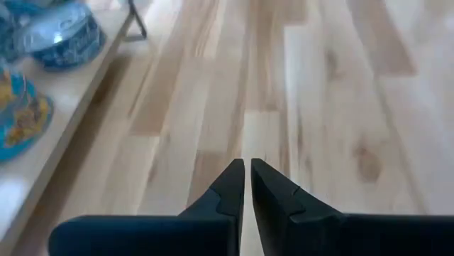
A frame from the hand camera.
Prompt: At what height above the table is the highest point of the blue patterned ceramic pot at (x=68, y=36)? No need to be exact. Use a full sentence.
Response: The top of the blue patterned ceramic pot at (x=68, y=36) is 8 cm above the table.

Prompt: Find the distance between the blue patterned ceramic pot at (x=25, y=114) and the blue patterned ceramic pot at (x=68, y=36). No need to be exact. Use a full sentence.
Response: The segment joining the blue patterned ceramic pot at (x=25, y=114) and the blue patterned ceramic pot at (x=68, y=36) has a length of 9 cm.

